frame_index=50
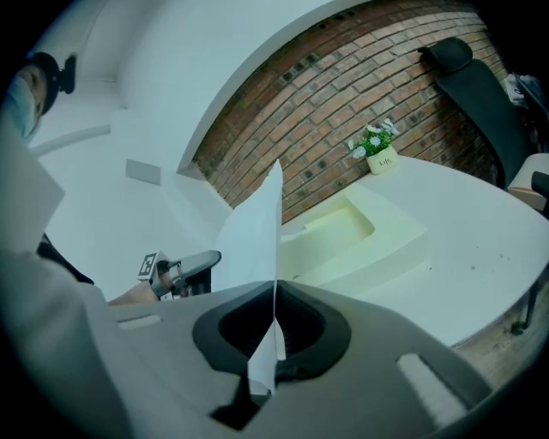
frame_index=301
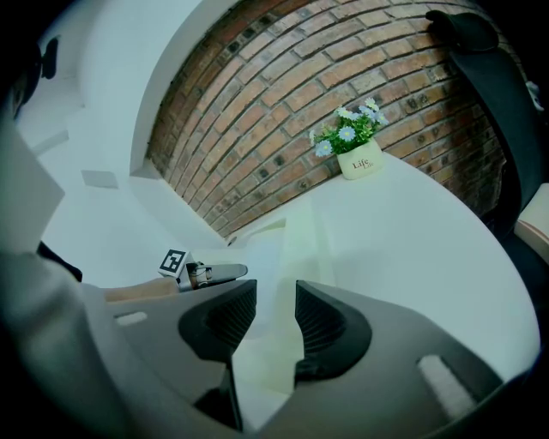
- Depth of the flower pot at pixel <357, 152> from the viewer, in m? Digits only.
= 0.262
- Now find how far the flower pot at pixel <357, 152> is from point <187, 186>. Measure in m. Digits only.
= 0.736
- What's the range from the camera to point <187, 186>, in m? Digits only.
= 0.592
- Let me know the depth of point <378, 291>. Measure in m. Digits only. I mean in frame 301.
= 0.118
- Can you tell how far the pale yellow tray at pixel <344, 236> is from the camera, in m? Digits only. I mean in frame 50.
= 0.315
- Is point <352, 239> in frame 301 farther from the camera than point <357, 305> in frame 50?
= yes
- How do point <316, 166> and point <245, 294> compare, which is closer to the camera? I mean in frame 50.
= point <245, 294>
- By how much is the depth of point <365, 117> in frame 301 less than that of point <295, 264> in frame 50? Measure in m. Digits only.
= 0.162
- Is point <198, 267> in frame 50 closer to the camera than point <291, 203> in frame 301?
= yes
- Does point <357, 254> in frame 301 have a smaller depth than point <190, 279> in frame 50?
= yes
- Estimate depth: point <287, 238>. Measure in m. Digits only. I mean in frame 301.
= 0.215
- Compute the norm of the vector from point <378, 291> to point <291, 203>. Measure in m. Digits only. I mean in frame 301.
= 0.397
